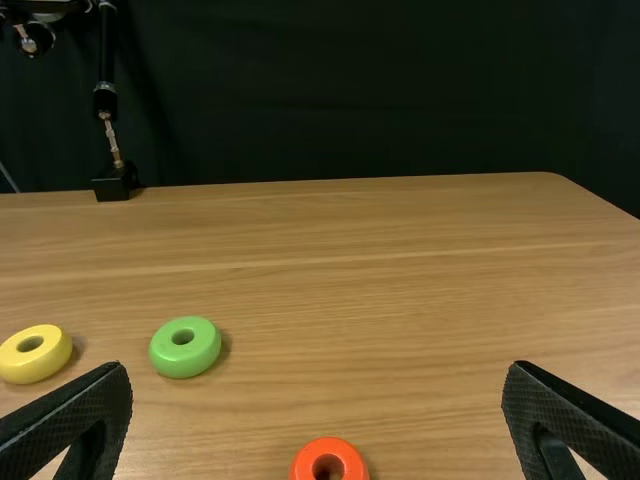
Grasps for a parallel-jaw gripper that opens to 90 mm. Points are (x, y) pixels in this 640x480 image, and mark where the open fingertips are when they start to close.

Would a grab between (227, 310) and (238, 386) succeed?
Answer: No

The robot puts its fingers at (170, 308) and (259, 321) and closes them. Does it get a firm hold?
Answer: No

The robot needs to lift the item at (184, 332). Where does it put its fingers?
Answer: [[138, 368], [233, 338]]

